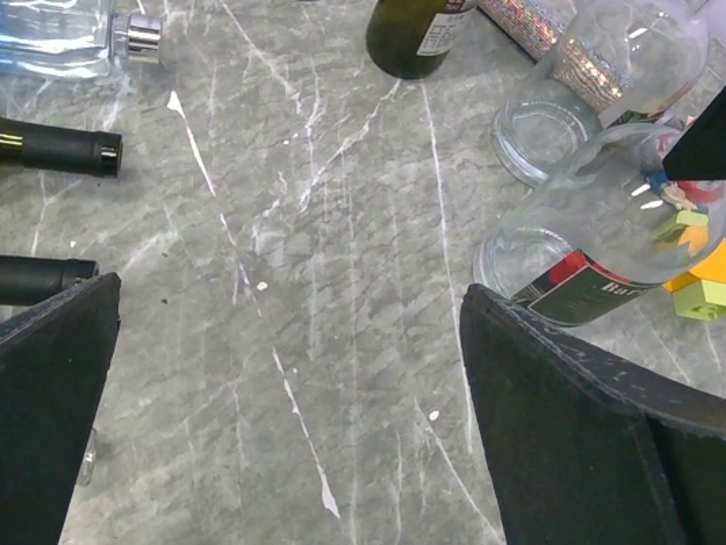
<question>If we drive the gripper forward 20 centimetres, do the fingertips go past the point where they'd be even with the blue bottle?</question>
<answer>Nope.</answer>
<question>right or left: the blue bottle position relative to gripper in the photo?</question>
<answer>Left.</answer>
